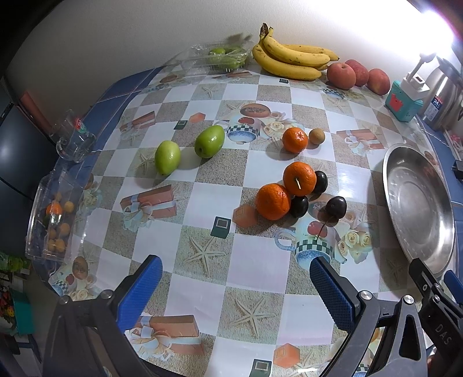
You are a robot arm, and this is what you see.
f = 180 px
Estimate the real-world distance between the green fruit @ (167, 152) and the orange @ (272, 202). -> 153 mm.
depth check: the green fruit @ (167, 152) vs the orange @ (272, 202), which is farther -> The green fruit.
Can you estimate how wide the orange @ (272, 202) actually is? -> 38 mm.
